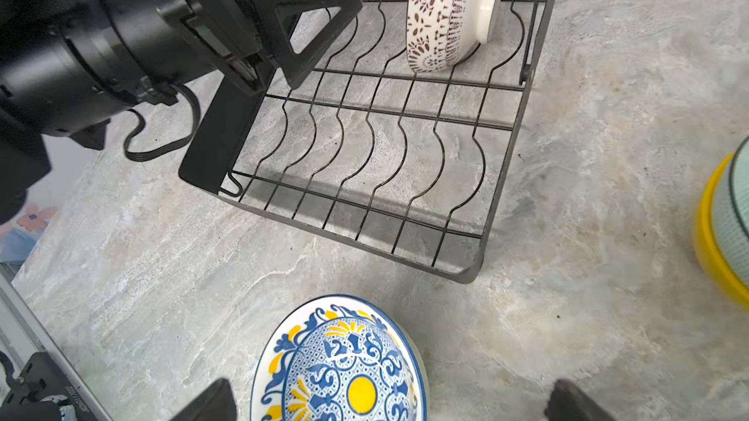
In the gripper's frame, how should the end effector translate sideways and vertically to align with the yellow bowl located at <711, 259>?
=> 18.1cm to the right, then 2.2cm down
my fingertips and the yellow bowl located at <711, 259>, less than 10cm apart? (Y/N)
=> N
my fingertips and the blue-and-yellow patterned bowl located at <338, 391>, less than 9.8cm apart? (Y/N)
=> N
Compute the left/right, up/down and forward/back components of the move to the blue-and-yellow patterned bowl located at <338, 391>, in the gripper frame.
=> 4.4cm to the left, then 13.9cm down, then 10.4cm forward
